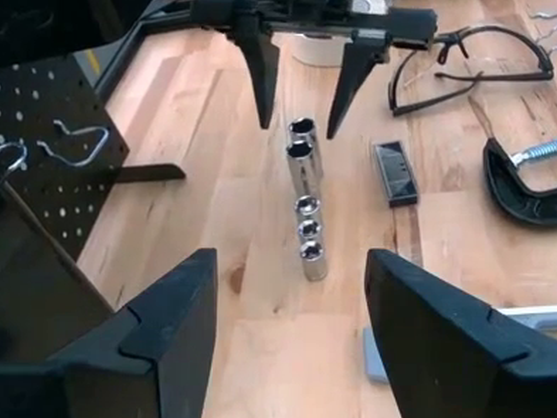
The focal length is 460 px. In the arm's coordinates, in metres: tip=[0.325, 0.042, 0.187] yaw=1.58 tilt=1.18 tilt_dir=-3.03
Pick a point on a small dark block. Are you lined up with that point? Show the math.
Small dark block: at (393, 169)
Going straight down, the gripper lands: below the image
Offset right in the image ~ 0.058 m
Offset up in the image ~ 0.223 m
Image right, in the arm's axes = (cos(yaw), sin(yaw)) = (cos(1.58), sin(1.58)) = (-0.009, 1.000)
Image up, in the arm's axes = (-sin(yaw), cos(yaw)) = (-1.000, -0.009)
Move = offset right * image right + offset up * image up = 0.058 * (-0.009, 1.000) + 0.223 * (-1.000, -0.009) = (-0.224, 0.056) m
Target = tip + move = (0.325, 0.042) + (-0.224, 0.056) = (0.101, 0.098) m
Length of the move = sqrt((-0.224)**2 + 0.056**2) = 0.231 m
Lined up (within 0.02 m)? 0.231 >= 0.02, so no
